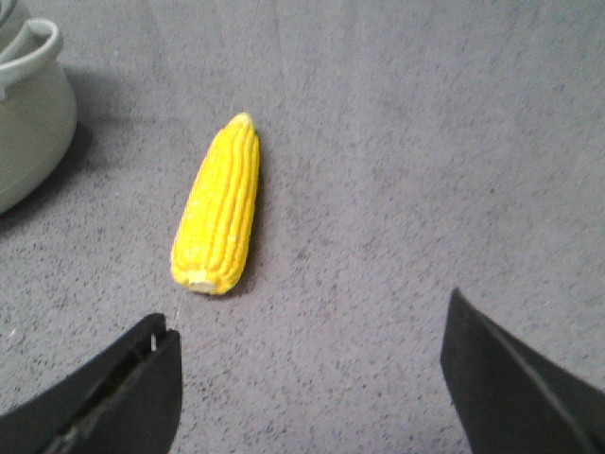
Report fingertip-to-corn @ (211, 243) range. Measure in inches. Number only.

8.0

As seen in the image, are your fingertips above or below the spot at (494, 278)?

below

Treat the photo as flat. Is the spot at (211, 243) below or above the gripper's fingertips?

above

